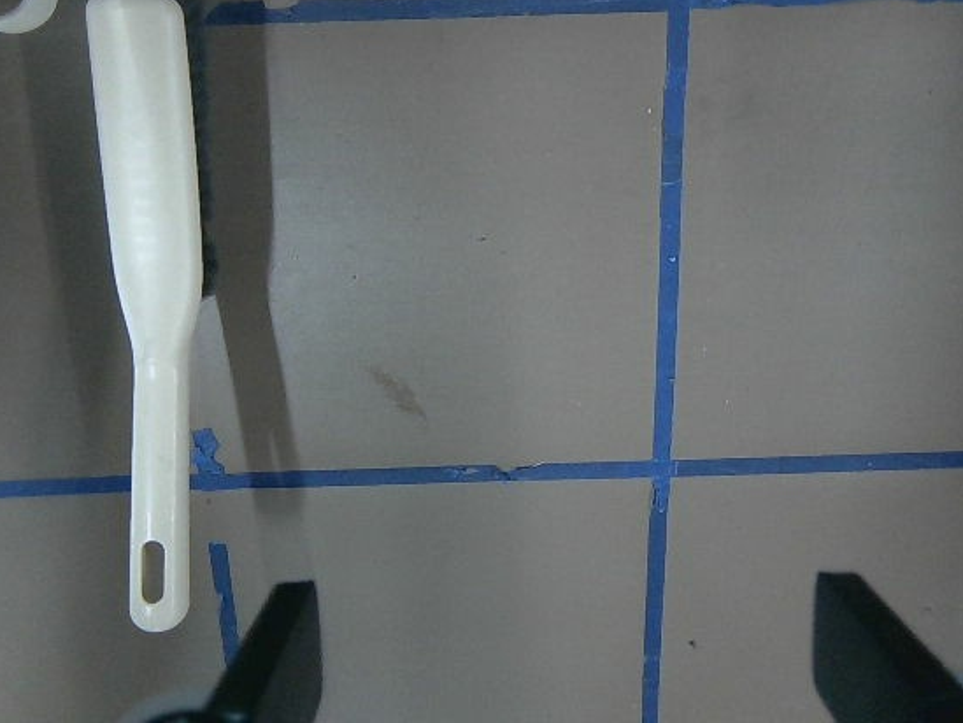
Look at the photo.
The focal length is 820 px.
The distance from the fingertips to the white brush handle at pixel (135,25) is 11 in.
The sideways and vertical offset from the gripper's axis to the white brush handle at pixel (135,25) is 6 in left and 6 in up.
